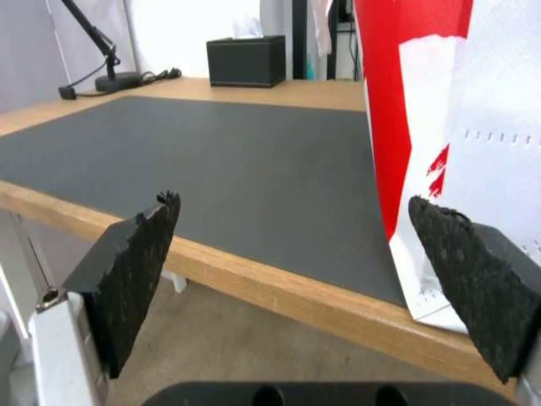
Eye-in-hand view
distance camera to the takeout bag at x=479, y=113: 16.3 cm
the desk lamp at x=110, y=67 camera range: 89.1 cm
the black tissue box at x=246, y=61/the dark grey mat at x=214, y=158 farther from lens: the black tissue box
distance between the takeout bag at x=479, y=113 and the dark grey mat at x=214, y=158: 35.2 cm
